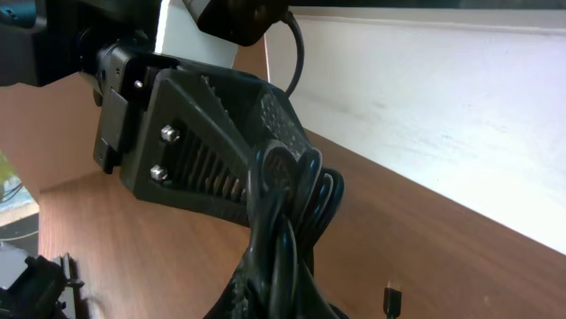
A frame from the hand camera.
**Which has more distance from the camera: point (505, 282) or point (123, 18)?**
Point (505, 282)

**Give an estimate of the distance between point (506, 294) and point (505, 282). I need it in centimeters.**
2.4 centimeters

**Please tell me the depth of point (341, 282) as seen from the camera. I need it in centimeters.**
51.5 centimeters

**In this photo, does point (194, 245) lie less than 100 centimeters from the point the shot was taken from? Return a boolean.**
True

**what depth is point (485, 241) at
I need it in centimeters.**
57.2 centimeters

